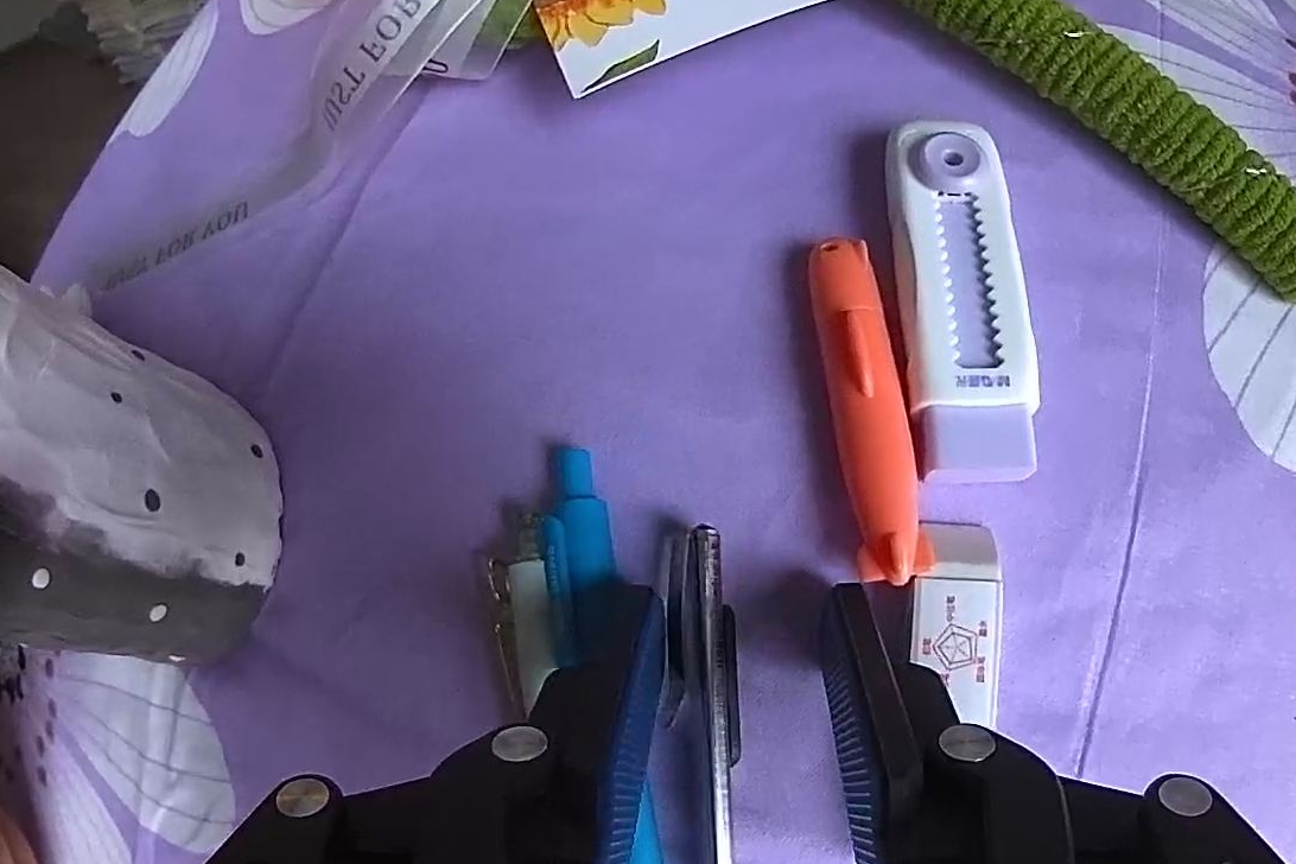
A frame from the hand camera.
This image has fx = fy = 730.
Prompt: On the screen, to get to the pale green pen seen at (518, 582), which vertical direction does the orange pen seen at (847, 309) need to take?
Response: down

Prompt: Horizontally in the image, is the pale green pen seen at (518, 582) on the left or the right of the orange pen seen at (847, 309)?
Response: left

Prompt: Is the orange pen seen at (847, 309) skinnier than 26 millimeters?
Response: yes

